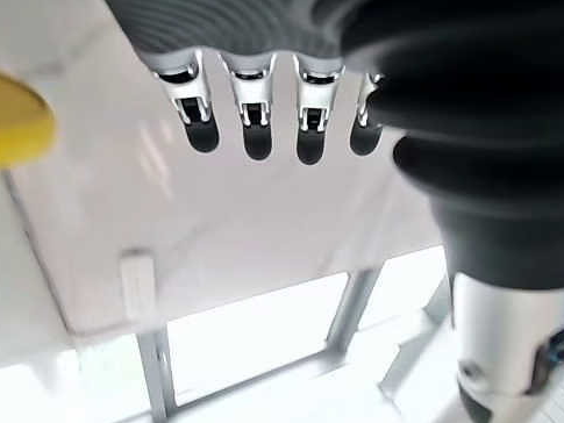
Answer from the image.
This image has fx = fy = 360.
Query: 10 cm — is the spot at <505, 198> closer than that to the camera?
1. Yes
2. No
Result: 1
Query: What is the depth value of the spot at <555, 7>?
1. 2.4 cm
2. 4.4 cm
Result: 2
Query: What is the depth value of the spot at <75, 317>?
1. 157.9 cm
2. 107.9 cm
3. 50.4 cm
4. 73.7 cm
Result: 4
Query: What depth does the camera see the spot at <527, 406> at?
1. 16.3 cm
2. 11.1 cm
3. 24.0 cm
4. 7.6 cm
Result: 4
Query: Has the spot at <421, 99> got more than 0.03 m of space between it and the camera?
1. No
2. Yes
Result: 2
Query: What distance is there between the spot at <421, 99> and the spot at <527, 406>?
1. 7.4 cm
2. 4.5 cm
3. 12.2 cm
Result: 1
